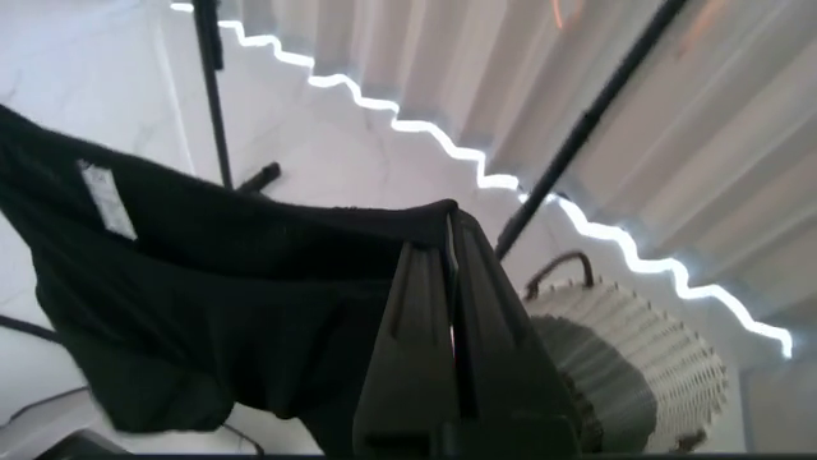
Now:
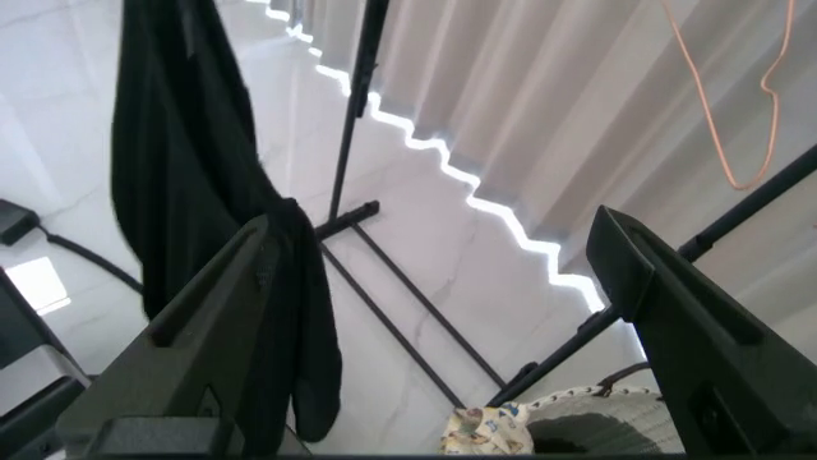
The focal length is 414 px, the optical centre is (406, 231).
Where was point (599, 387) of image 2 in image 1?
[527, 291]
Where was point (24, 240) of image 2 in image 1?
out of view
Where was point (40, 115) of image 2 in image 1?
out of view
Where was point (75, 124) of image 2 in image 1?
out of view
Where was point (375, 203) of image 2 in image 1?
[275, 166]
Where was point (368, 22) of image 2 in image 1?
out of view
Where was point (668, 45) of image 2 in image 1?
out of view
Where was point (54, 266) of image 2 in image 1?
out of view
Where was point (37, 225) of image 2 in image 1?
out of view
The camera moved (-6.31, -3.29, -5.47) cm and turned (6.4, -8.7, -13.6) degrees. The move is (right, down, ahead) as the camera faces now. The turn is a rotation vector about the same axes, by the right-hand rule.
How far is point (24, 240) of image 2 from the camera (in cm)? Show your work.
Same point in image 1: out of view, so can't triangulate
Depth by eye ≈ 101.5 cm
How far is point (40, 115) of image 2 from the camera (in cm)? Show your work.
Same point in image 1: out of view, so can't triangulate
Depth by eye ≈ 126.5 cm
